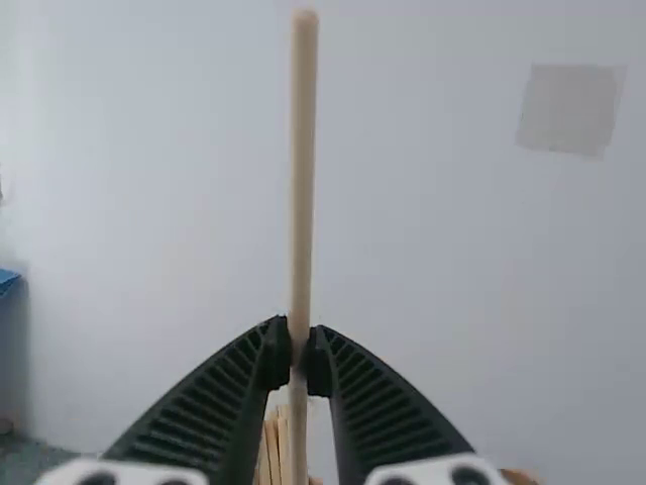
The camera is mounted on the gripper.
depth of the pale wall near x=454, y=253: 33.4 centimeters
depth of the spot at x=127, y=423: 45.5 centimeters
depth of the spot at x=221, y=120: 37.7 centimeters
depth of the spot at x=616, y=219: 29.8 centimeters
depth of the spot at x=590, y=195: 30.1 centimeters
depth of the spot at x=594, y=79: 29.2 centimeters
